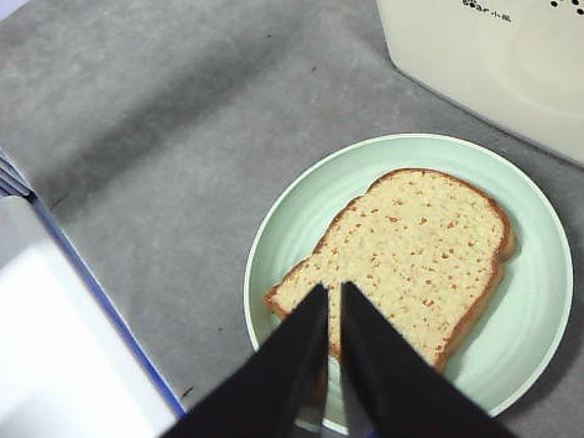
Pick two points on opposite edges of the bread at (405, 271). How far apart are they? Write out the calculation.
Physical span ~ 11.2 cm
Endpoints: (334, 220), (475, 321)
Span in the image = sqrt((475 - 334)**2 + (321 - 220)**2) = 173 px
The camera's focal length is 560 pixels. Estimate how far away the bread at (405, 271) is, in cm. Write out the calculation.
Distance = focal length * physical span / span in the image = 560 * 11.2 / 173 = 36.3 cm
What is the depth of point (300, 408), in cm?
8.1
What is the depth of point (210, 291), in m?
0.397
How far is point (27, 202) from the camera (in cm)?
49.9
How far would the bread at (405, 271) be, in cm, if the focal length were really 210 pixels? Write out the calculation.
Distance = focal length * physical span / span in the image = 210 * 11.2 / 173 = 13.6 cm
